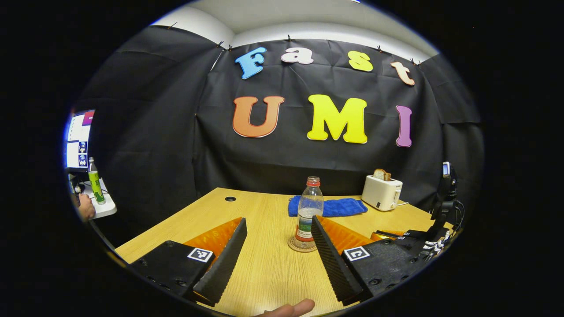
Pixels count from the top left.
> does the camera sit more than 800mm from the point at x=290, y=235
Nope
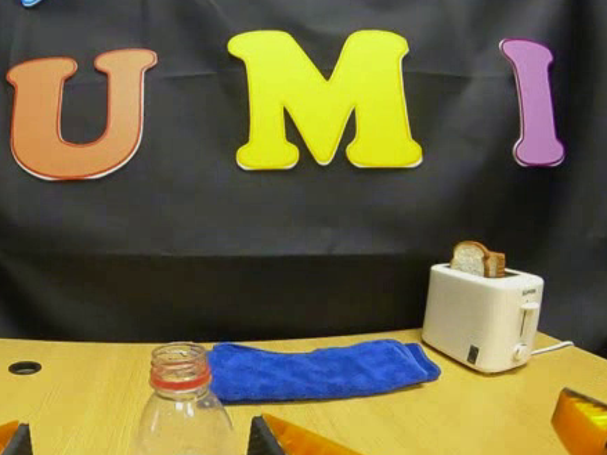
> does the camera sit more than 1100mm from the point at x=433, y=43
Nope
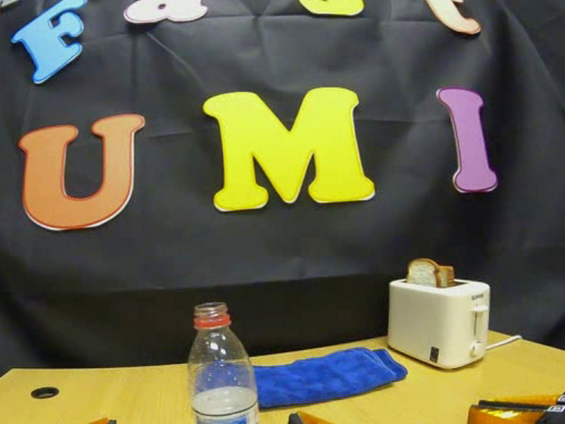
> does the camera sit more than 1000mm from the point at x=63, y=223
Nope
